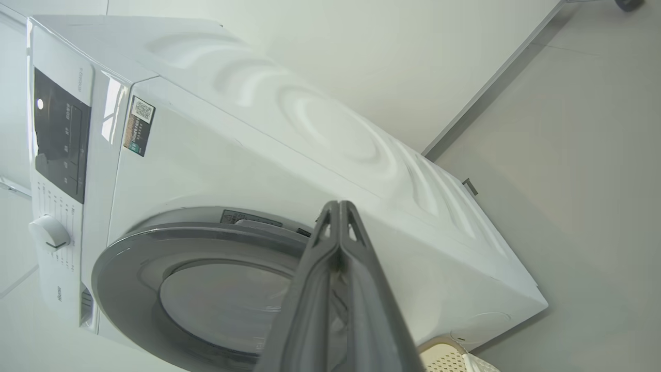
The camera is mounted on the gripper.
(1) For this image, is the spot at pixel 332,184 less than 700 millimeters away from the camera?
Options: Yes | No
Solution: Yes
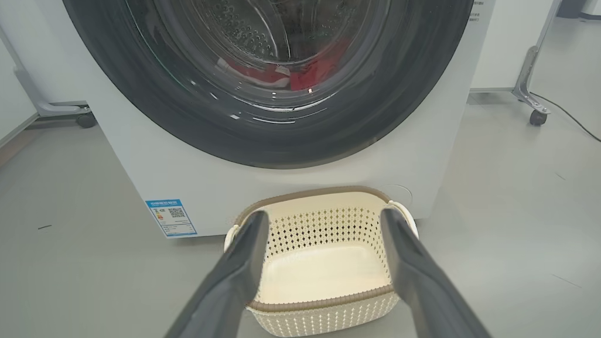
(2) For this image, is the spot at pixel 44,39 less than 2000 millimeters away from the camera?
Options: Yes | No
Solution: Yes
